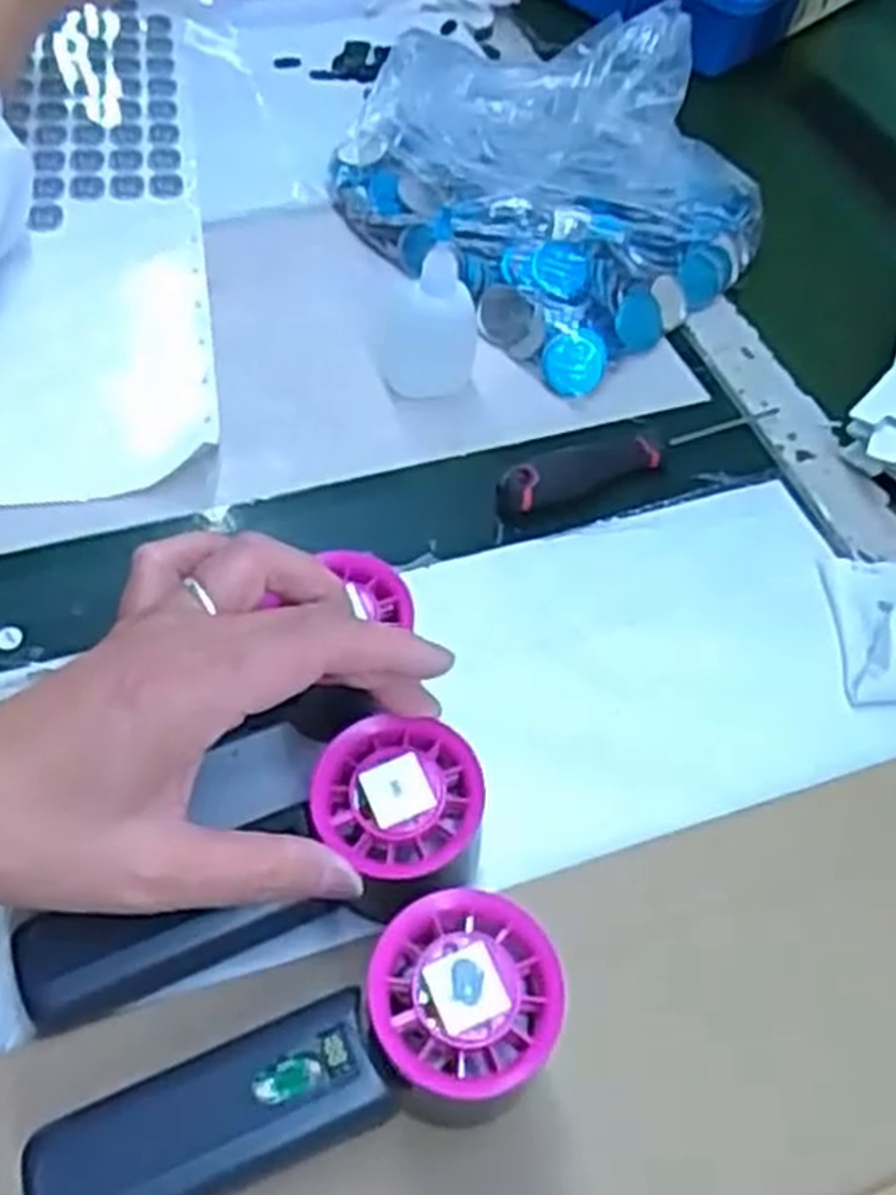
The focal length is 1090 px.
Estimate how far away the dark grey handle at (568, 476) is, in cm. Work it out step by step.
Edge pixels: (495, 499), (659, 445)
Actual size ~ 8.2 cm
Size in the image = sqrt((659 - 495)**2 + (499 - 445)**2) = 173 px
Distance from the camera = focal length * actual size / size in the image = 1090 * 8.2 / 173 = 51.7 cm
